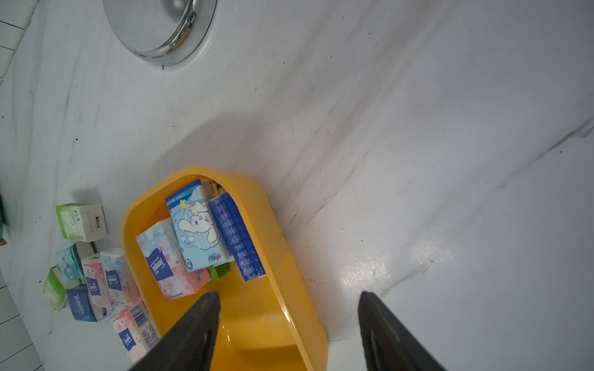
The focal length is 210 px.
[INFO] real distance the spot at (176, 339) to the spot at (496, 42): 9 inches
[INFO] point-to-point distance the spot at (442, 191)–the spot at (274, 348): 9 inches
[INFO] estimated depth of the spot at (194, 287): 8 inches
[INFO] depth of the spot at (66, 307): 17 inches
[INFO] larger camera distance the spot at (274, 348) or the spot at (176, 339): the spot at (274, 348)
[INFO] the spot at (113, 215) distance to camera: 13 inches
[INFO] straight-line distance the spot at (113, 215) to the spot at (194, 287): 9 inches
